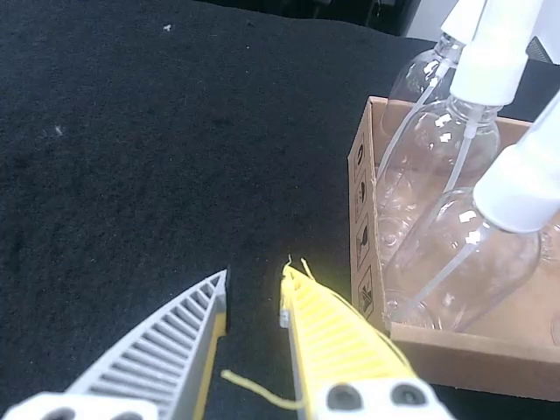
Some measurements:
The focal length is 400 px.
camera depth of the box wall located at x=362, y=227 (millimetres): 217
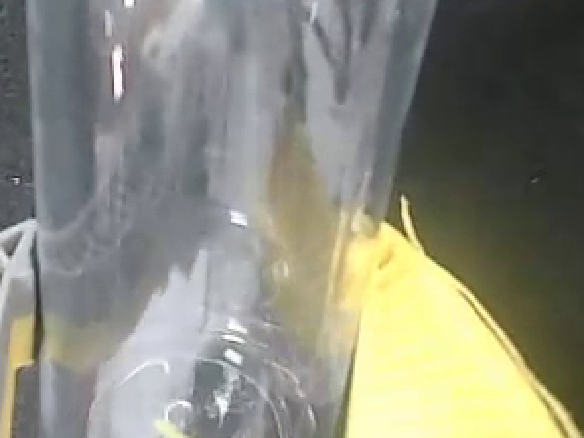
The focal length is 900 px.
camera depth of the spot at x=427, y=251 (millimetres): 200
